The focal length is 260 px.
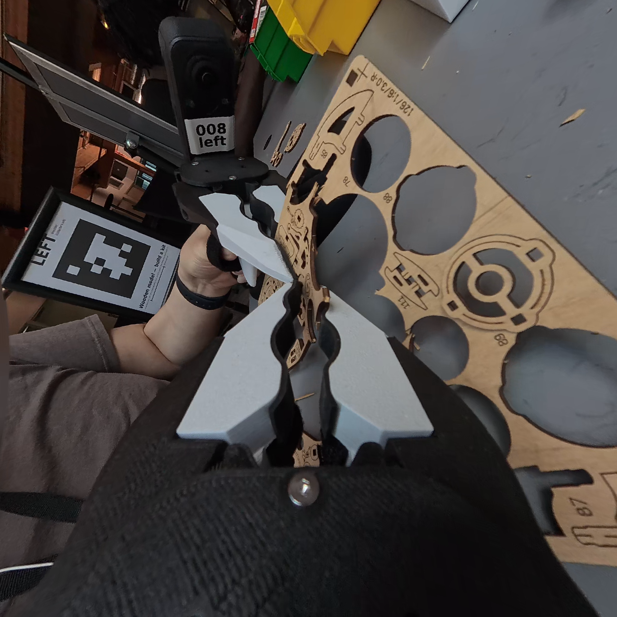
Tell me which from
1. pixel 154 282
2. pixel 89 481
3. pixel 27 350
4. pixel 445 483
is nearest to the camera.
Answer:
pixel 445 483

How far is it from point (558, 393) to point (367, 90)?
0.122m

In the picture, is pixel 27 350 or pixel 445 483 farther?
pixel 27 350

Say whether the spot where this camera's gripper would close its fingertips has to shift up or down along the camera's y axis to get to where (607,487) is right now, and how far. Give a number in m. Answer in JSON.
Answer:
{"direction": "down", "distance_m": 0.056}

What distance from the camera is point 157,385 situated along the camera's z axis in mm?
341

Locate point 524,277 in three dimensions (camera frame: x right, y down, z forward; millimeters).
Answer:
(75, -11, 90)

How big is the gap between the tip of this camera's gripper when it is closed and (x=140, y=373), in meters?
0.350

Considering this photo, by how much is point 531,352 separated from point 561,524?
0.148ft

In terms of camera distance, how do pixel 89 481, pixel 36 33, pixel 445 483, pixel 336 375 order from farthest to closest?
pixel 36 33 > pixel 89 481 > pixel 336 375 > pixel 445 483

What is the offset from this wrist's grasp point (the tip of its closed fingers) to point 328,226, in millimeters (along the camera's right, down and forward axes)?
(18, -54, 58)

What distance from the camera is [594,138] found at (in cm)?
8.9

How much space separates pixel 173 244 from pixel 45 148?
5351 millimetres

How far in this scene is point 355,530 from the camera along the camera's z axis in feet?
0.147

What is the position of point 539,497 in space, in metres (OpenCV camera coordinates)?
(0.065, 0.053, 0.073)

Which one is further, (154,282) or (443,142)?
(154,282)

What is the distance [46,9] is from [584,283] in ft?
19.161

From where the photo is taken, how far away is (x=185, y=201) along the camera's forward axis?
0.605ft

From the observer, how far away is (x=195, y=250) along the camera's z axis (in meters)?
0.253

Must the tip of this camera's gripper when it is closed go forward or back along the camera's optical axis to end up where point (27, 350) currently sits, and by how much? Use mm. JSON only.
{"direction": "forward", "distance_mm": 166}

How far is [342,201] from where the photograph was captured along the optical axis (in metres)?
0.199

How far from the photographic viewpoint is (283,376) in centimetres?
7.9

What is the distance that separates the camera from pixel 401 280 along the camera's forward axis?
10.1 cm

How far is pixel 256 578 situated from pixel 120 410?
1.105 ft

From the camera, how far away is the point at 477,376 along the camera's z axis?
0.085 metres

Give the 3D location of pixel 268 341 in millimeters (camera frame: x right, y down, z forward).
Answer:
(-14, 12, 93)

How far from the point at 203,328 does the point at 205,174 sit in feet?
0.742

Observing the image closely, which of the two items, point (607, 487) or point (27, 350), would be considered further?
point (27, 350)
